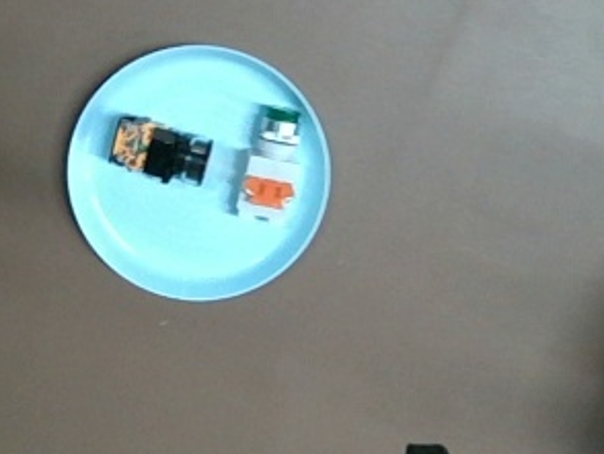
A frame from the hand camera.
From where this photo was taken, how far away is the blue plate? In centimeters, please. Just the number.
58.9
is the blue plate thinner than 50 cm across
yes
